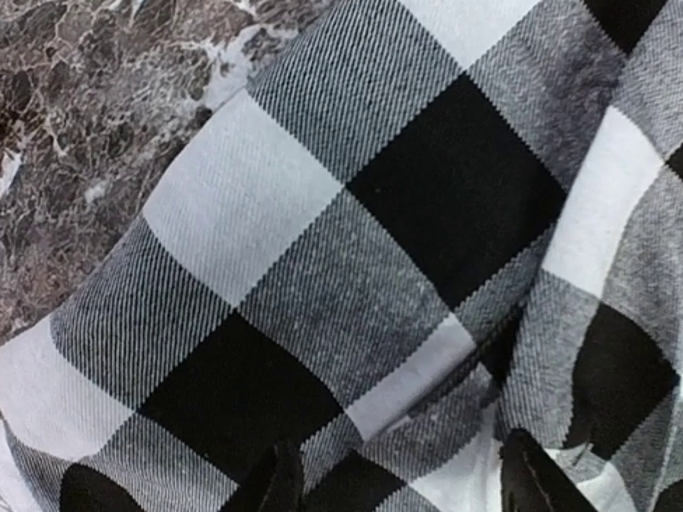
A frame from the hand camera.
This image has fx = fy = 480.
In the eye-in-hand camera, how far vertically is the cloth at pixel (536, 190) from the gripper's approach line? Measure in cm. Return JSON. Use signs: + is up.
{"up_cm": 4.5}
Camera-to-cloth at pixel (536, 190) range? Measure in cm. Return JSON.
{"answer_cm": 10.8}
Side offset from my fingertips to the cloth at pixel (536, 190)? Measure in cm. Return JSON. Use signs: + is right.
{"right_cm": 3.1}
